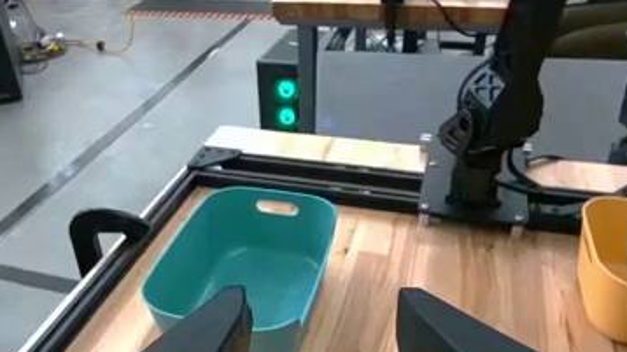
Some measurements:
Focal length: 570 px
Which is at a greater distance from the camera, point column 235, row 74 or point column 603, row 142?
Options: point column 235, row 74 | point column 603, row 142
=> point column 235, row 74
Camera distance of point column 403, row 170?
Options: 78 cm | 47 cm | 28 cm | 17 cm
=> 78 cm
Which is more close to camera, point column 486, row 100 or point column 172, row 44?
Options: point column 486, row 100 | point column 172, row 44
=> point column 486, row 100
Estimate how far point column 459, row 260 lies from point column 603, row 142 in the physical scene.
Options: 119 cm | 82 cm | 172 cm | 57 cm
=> 119 cm
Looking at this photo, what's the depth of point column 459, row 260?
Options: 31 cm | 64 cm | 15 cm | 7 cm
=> 64 cm
